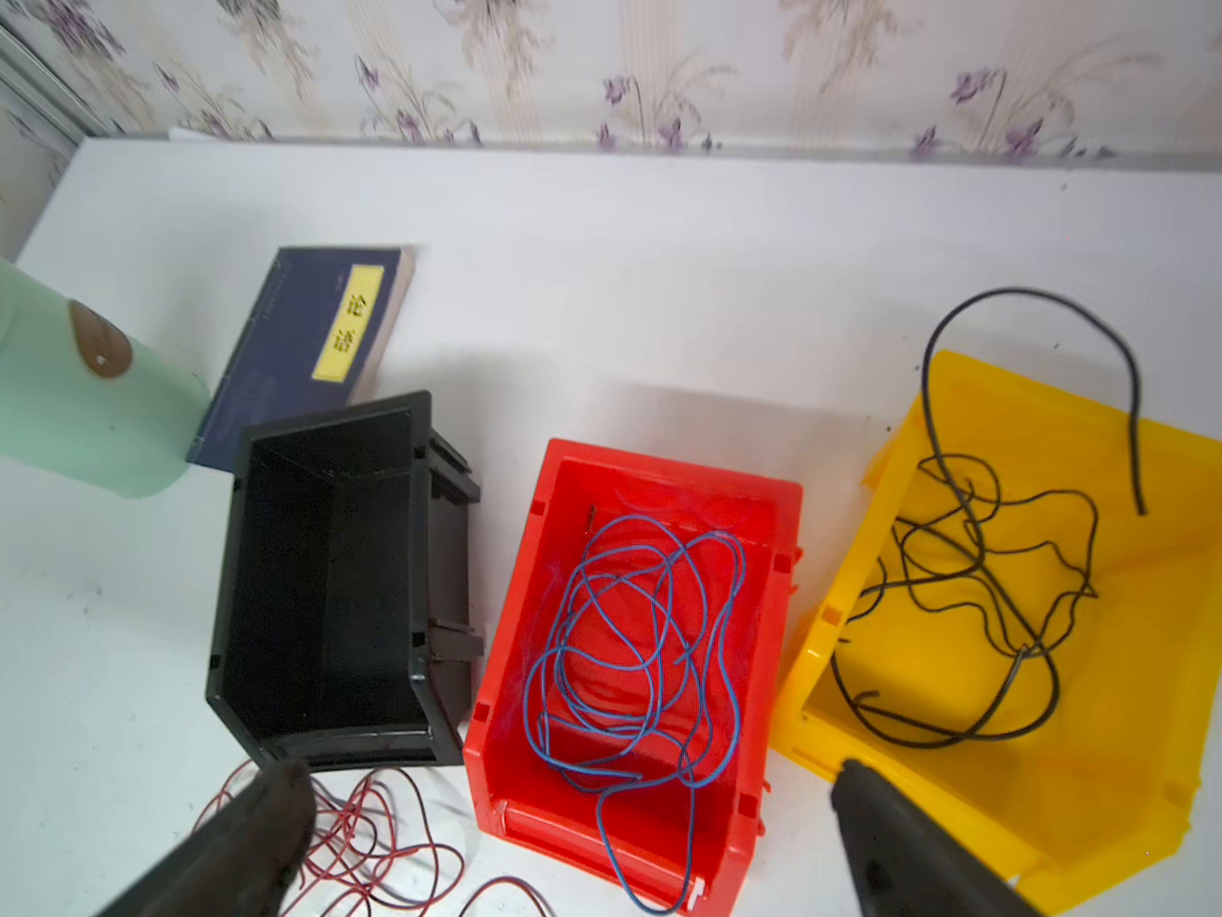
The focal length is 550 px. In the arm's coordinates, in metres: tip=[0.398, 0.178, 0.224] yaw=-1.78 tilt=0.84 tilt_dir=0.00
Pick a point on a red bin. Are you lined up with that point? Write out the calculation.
Red bin: pixel (668, 471)
Where the gripper would land, going straight down: (650, 730)
Error right in the image ≈ 0.019 m
Error up in the image ≈ 0.105 m
Image right, in the arm's axes = (cos(yaw), sin(yaw)) = (cos(-1.78), sin(-1.78)) = (-0.208, -0.978)
Image up, in the arm's axes = (-sin(yaw), cos(yaw)) = (0.978, -0.208)
Move = error right * image right + error up * image up = 0.019 * (-0.208, -0.978) + 0.105 * (0.978, -0.208) = (0.099, -0.040) m
Target = tip + move = (0.398, 0.178) + (0.099, -0.040) = (0.497, 0.138) m
Distance to move = sqrt(0.099^2 + (-0.040)^2) = 0.107 m
Lined up (within 0.02 m)? 0.107 >= 0.02, so no
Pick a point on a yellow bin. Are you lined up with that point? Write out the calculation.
Yellow bin: pixel (1164, 674)
Where the gripper would land, going straight down: (650, 730)
Error right in the image ≈ 0.190 m
Error up in the image ≈ 0.023 m
Image right, in the arm's axes = (cos(yaw), sin(yaw)) = (cos(-1.78), sin(-1.78)) = (-0.208, -0.978)
Image up, in the arm's axes = (-sin(yaw), cos(yaw)) = (0.978, -0.208)
Move = error right * image right + error up * image up = 0.190 * (-0.208, -0.978) + 0.023 * (0.978, -0.208) = (-0.017, -0.191) m
Target = tip + move = (0.398, 0.178) + (-0.017, -0.191) = (0.381, -0.013) m
Distance to move = sqrt((-0.017)^2 + (-0.191)^2) = 0.192 m
Lined up (within 0.02 m)? 0.192 >= 0.02, so no
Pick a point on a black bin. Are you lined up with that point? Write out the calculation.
Black bin: pixel (332, 422)
Where the gripper would land, going straight down: (650, 730)
Error right in the image ≈ -0.162 m
Error up in the image ≈ 0.147 m
Image right, in the arm's axes = (cos(yaw), sin(yaw)) = (cos(-1.78), sin(-1.78)) = (-0.208, -0.978)
Image up, in the arm's axes = (-sin(yaw), cos(yaw)) = (0.978, -0.208)
Move = error right * image right + error up * image up = -0.162 * (-0.208, -0.978) + 0.147 * (0.978, -0.208) = (0.177, 0.128) m
Target = tip + move = (0.398, 0.178) + (0.177, 0.128) = (0.575, 0.306) m
Distance to move = sqrt(0.177^2 + 0.128^2) = 0.218 m
Lined up (within 0.02 m)? 0.218 >= 0.02, so no
